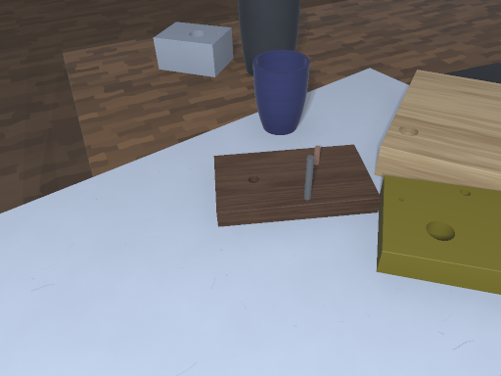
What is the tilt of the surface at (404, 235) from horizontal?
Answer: 0°
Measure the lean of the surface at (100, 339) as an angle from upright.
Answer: 90°
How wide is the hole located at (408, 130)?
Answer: 0.021 metres
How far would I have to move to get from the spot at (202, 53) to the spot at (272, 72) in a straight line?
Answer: 0.226 metres
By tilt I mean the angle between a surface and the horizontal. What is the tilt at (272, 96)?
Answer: 87°
